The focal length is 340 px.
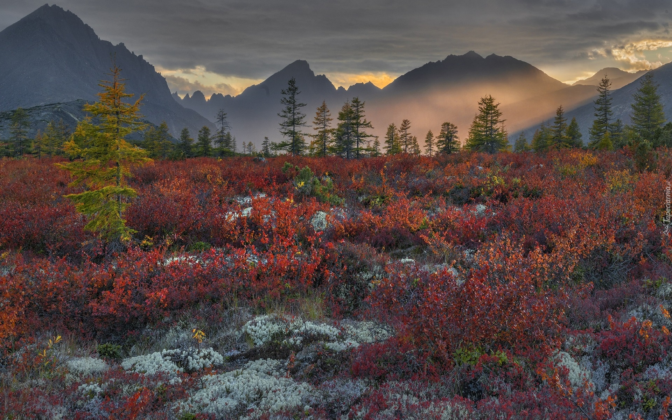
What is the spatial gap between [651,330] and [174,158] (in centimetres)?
3701

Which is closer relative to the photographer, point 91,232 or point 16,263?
point 16,263

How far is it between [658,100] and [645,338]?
62.3m

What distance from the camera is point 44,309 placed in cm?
536

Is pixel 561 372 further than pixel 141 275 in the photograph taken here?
No

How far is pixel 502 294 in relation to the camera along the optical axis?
411 centimetres

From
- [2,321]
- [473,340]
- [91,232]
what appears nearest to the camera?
[473,340]

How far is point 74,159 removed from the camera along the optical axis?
28.7m

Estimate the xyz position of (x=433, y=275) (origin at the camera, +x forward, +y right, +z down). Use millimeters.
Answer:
(4648, 1312, 891)

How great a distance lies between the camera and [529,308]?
417 cm

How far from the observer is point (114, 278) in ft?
19.7

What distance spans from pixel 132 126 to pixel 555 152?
20.4 m

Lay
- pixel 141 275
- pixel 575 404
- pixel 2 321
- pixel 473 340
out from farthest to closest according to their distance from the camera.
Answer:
1. pixel 141 275
2. pixel 2 321
3. pixel 473 340
4. pixel 575 404

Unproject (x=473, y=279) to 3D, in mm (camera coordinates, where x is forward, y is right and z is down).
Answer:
(4125, 1643, 837)

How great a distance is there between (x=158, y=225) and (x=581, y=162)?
1664cm

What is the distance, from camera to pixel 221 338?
4.91 metres

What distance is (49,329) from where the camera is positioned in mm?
5039

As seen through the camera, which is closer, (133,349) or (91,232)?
(133,349)

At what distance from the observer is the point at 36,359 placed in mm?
3953

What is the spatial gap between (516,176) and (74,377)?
14.4 m

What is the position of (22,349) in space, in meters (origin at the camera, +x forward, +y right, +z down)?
(4.29, -3.90, 1.74)

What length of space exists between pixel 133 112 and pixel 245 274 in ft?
20.2

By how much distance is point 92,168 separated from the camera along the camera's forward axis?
29.5 feet
